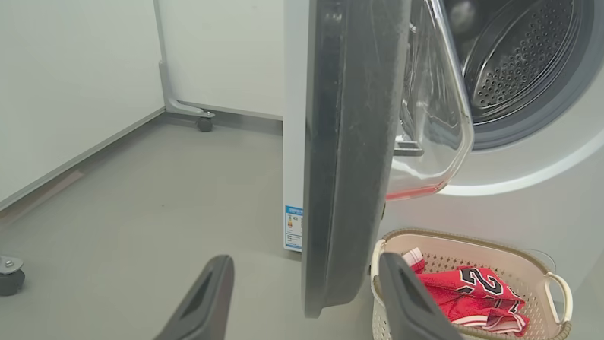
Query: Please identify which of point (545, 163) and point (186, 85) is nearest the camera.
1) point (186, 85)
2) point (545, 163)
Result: 2
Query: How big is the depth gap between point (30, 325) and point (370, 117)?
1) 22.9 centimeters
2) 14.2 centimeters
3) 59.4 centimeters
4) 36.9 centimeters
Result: 4
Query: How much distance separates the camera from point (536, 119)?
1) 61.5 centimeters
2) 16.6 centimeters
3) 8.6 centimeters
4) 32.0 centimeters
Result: 1
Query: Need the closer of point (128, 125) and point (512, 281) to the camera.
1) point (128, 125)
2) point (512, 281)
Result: 2
